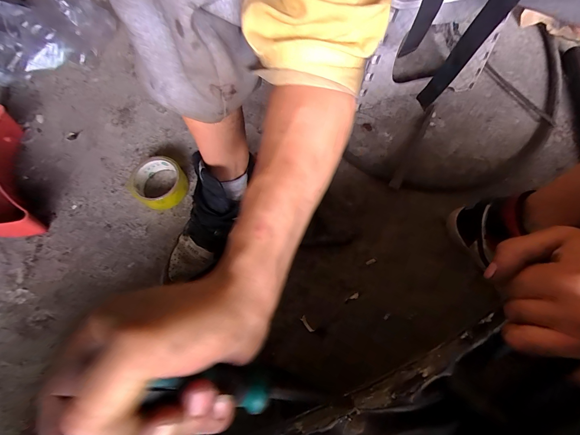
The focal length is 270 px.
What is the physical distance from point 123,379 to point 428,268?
49.7 cm

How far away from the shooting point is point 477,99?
63.5cm

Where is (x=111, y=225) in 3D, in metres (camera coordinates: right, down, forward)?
(-0.337, 0.015, 0.514)

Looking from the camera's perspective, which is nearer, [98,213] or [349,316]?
[349,316]

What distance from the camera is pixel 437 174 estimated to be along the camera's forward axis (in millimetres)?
575

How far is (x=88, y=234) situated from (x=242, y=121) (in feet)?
1.214

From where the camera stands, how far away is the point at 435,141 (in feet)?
1.964

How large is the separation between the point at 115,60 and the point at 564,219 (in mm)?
906

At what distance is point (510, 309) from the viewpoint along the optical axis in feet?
0.687

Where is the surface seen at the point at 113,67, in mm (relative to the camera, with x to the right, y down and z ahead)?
(-419, -355, 645)

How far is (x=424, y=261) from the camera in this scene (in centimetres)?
49.7

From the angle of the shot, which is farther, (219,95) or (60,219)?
(60,219)

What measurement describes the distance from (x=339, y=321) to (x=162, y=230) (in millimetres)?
362

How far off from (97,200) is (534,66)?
3.486 ft

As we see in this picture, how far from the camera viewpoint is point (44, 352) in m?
0.435

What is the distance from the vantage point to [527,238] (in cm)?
20.7

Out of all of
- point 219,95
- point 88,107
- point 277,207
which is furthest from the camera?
point 88,107

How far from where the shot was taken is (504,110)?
627 mm

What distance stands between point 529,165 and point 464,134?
14.1cm

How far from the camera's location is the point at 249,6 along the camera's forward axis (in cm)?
22.6

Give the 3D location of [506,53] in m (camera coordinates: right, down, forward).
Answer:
(0.555, -0.418, 0.696)

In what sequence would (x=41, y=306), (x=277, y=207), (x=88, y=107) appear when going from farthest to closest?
(x=88, y=107), (x=41, y=306), (x=277, y=207)
